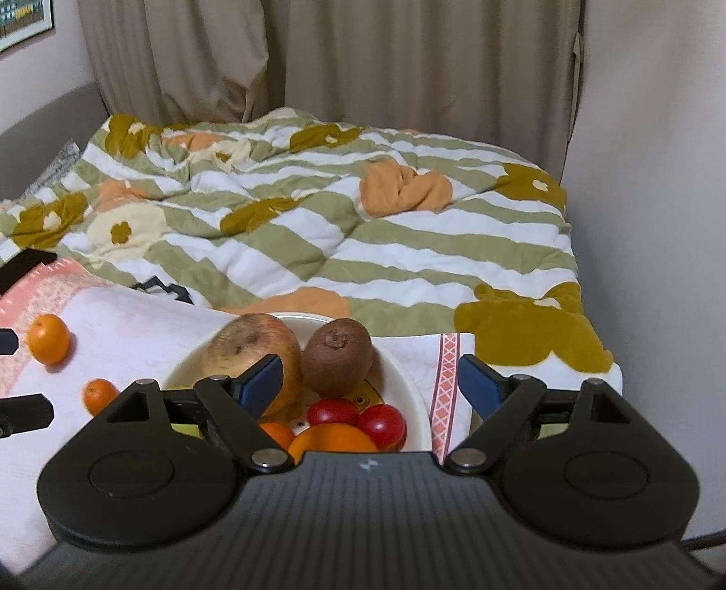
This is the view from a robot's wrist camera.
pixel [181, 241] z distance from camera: 685 mm.
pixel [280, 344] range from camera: 208 mm.
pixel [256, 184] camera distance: 842 mm.
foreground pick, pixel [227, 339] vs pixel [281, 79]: Pixel [227, 339].
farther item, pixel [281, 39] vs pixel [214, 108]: Pixel [214, 108].
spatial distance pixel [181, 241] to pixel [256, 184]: 262 mm.
